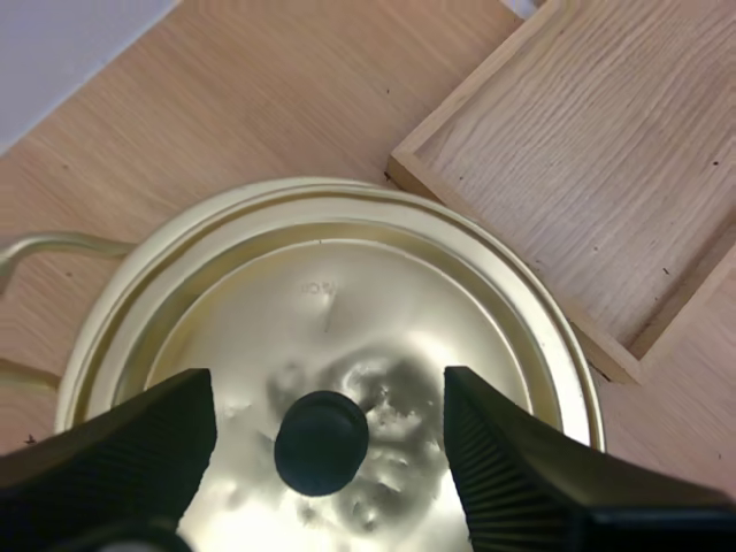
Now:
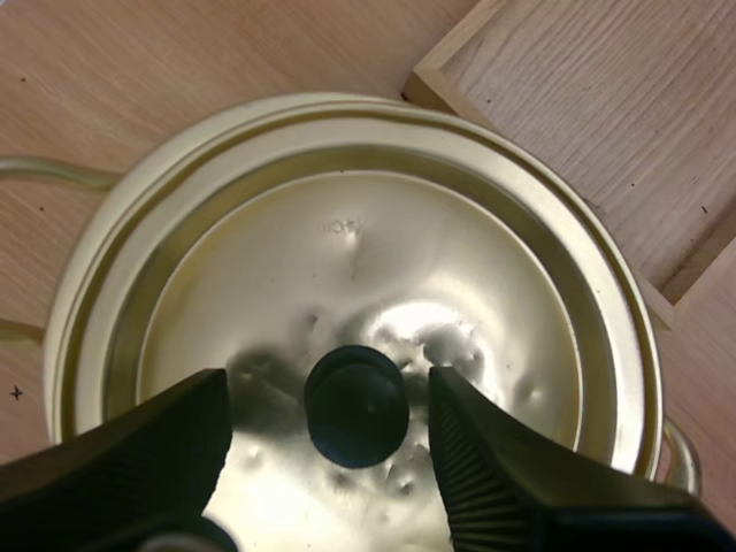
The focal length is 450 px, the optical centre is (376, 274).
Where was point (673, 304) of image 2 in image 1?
[638, 359]
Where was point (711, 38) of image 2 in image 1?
[656, 122]
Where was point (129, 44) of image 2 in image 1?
[153, 136]
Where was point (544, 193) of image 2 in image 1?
[494, 258]
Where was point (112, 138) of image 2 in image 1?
[133, 213]
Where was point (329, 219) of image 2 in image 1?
[307, 281]
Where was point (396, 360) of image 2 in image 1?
[361, 405]
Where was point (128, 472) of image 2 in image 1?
on the gripper
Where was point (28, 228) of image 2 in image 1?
[56, 291]
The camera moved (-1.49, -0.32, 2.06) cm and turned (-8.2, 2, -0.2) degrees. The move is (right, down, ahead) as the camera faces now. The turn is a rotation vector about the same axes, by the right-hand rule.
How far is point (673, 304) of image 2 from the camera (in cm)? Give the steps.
In image 1: (638, 359)
Lens distortion: small
Corrected for the turn = (638, 359) rotated by (8.2, -2, 0.2) degrees = (613, 293)
Parallax in x = 613 - 673 = -60 px
Pixels from centre = 613 - 376 = 237 px
Depth = (focal length × move right - pixels from centre × move ahead) / parallax = (450 × (-1.49) - 237 × 2.06) / (-60) = (-670.5 - 488.22) / (-60) = -1158.72 / (-60) = 19.3 cm
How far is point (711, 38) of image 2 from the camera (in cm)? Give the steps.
In image 1: (656, 122)
Lens distortion: small
Corrected for the turn = (656, 122) rotated by (8.2, -2, 0.2) degrees = (651, 51)
Parallax in x = 651 - 711 = -60 px
Pixels from centre = 651 - 376 = 275 px
Depth = (focal length × move right - pixels from centre × move ahead) / parallax = (450 × (-1.49) - 275 × 2.06) / (-60) = (-670.5 - 566.5) / (-60) = -1237 / (-60) = 20.6 cm
